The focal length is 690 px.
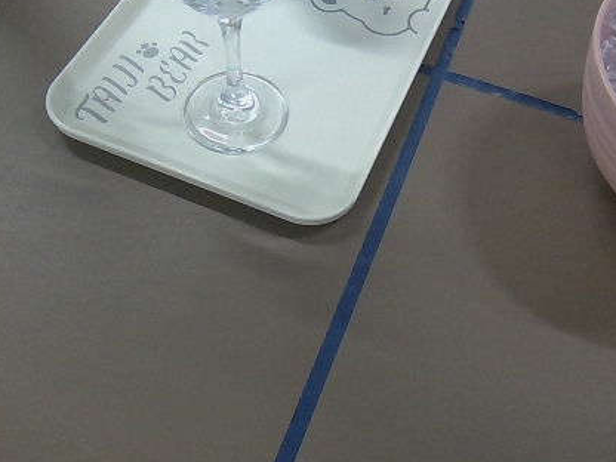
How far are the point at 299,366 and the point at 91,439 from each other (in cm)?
11.9

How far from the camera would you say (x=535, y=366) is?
0.390m

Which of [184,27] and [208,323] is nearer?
[208,323]

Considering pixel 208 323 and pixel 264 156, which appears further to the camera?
pixel 264 156

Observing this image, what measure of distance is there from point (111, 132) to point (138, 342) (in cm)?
15.3

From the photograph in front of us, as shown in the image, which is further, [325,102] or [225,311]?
[325,102]

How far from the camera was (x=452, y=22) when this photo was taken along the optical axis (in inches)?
21.04

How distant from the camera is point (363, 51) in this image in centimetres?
51.4

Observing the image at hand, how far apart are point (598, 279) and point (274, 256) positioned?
0.656 ft

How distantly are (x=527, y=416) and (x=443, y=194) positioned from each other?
15.1 cm

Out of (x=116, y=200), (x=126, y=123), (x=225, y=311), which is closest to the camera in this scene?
(x=225, y=311)

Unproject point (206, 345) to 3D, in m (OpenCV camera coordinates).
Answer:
(-0.058, 0.066, 0.392)

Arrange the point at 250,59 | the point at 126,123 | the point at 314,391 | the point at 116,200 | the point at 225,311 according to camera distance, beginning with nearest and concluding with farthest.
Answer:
the point at 314,391 < the point at 225,311 < the point at 116,200 < the point at 126,123 < the point at 250,59

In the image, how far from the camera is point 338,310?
1.330 ft

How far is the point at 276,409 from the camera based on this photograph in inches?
14.71

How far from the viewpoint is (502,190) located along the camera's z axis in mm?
454

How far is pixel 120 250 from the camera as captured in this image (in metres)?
0.423

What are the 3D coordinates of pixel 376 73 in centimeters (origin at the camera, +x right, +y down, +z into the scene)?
(5.0, -11.3, 50.3)

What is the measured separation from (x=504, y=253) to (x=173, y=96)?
24.7 centimetres

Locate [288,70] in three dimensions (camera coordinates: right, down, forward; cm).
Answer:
(-1.4, -11.5, 50.2)

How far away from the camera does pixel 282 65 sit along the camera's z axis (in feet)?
1.652

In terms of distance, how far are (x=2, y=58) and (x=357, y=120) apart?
258mm

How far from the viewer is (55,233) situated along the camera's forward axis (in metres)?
0.428
